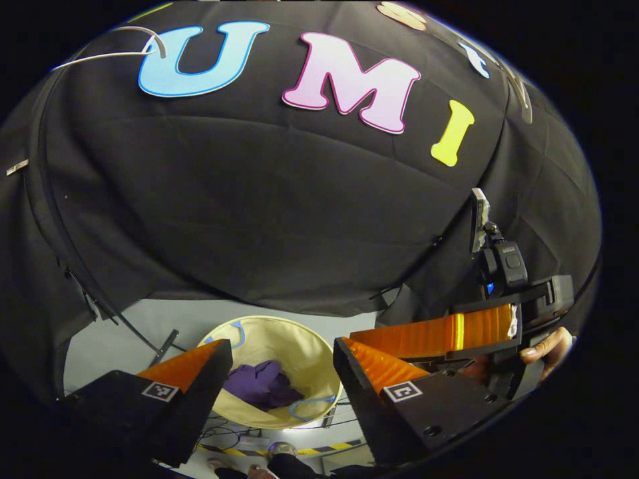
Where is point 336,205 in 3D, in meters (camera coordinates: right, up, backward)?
(0.053, 0.115, -0.636)

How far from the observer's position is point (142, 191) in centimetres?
45.6

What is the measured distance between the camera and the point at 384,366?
0.352ft

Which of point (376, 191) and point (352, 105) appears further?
point (376, 191)

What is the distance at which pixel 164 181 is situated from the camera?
1.514ft

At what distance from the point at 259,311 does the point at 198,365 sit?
96.8cm

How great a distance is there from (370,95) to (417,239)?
62.0cm

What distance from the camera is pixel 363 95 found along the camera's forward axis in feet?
1.35

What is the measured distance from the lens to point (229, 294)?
36.82 inches

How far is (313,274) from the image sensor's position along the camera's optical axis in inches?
33.92

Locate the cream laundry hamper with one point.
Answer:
[317,359]

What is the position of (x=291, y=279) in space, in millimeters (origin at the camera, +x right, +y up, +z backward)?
(-114, -194, -882)

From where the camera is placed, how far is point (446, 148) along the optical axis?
525mm

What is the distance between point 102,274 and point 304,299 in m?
0.98

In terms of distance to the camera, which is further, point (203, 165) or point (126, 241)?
point (126, 241)

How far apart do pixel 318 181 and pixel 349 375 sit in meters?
0.54

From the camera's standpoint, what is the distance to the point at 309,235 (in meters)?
0.71

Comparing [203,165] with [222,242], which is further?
[222,242]
